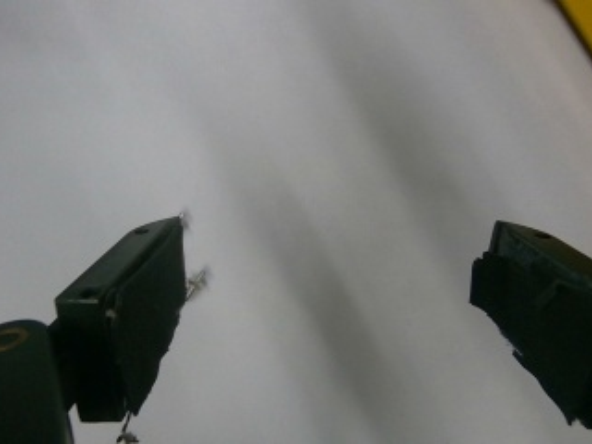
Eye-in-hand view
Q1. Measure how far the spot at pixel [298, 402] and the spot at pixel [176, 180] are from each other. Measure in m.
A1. 0.126

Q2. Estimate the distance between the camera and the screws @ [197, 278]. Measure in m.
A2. 0.199

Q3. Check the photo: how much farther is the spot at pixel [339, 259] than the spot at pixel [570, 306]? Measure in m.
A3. 0.133

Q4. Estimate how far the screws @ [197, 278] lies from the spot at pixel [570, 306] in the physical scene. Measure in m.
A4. 0.162

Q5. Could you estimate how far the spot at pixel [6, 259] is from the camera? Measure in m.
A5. 0.195

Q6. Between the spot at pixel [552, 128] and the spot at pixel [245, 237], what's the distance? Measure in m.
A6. 0.175

